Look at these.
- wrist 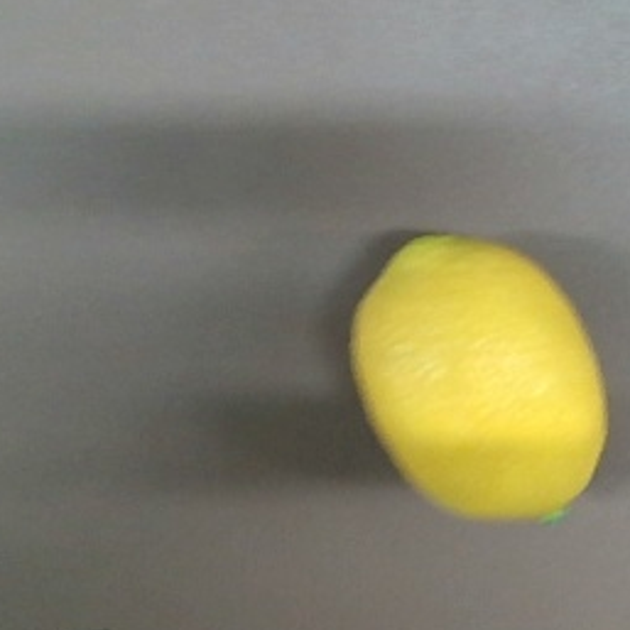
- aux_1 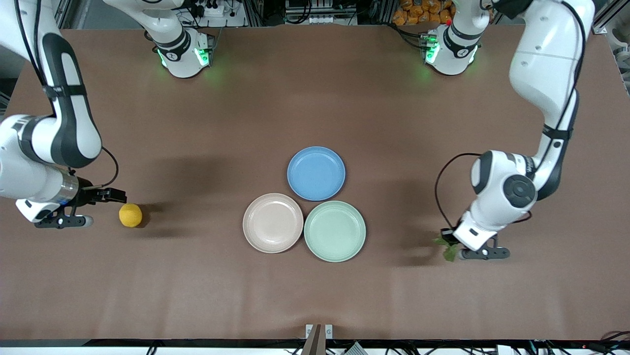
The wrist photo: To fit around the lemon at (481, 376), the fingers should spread 68 mm.
